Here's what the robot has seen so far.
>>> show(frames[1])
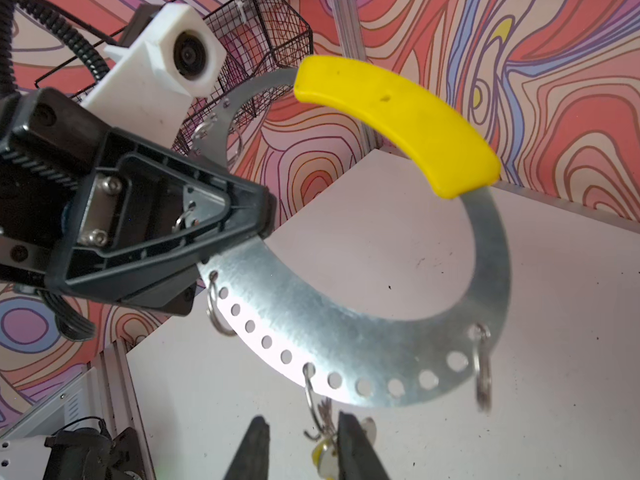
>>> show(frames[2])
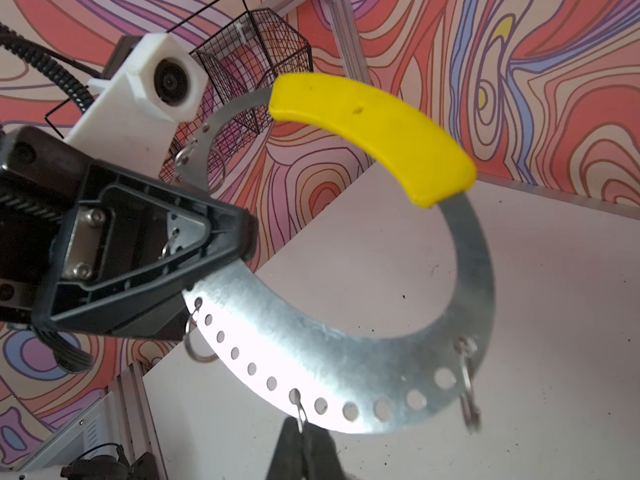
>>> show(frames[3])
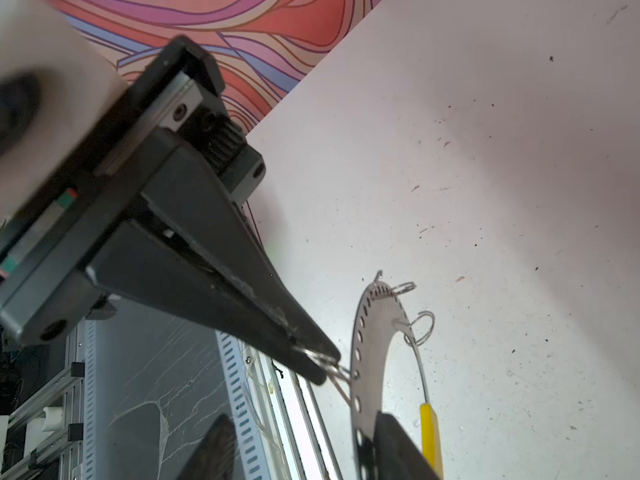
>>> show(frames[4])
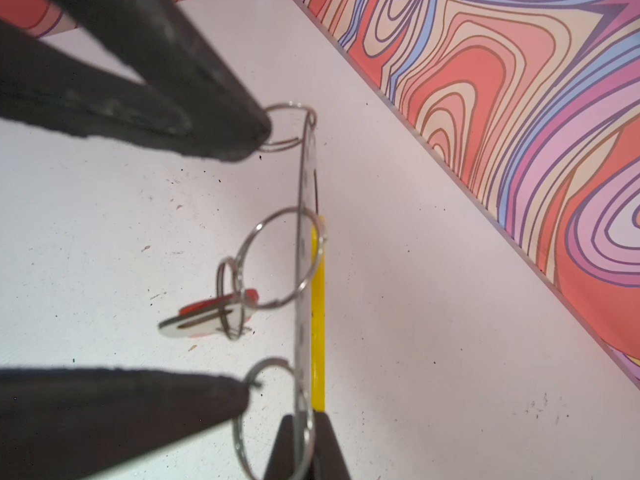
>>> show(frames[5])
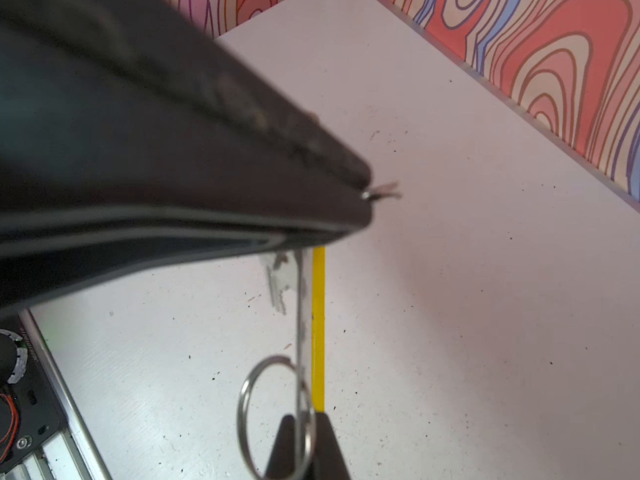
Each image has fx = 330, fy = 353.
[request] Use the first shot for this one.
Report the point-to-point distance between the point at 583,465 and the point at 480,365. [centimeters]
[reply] 38.8
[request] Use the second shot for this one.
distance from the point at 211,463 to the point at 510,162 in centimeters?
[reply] 68.0
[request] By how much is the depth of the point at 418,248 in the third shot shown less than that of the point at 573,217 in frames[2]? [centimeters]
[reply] 11.9
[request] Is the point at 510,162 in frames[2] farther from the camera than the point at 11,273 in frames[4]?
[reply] Yes
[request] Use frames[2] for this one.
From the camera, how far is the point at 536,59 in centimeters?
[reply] 50.0
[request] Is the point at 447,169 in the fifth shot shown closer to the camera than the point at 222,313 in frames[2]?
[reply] No
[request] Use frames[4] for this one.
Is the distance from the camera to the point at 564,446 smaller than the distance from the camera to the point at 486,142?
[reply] Yes
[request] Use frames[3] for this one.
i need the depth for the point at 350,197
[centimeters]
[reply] 48.0
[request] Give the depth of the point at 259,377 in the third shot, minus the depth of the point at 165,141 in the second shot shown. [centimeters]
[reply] 27.1
